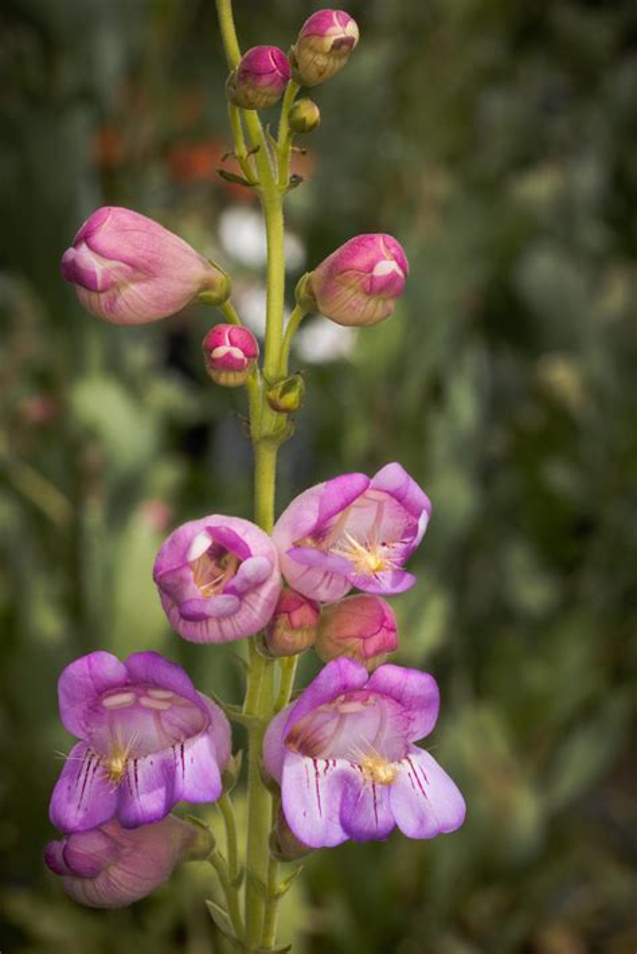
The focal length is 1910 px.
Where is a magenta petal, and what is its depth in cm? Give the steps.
Location: (315, 798)
Opposite edges: (309, 758), (320, 847)
Size in the image = sqrt((320 - 309)^2 + (847 - 758)^2) = 90 px
Physical size ≈ 1.3 cm
Depth = focal length * physical size / size in the image = 1910 * 1.3 / 90 = 27.6 cm
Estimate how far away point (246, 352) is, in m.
0.28
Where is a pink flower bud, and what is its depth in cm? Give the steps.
Location: (137, 269)
Opposite edges: (65, 251), (229, 292)
Size in the image = sqrt((229 - 65)^2 + (292 - 251)^2) = 169 px
Physical size ≈ 2.5 cm
Depth = focal length * physical size / size in the image = 1910 * 2.5 / 169 = 28.3 cm
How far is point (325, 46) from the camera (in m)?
0.28
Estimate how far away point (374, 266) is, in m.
0.28
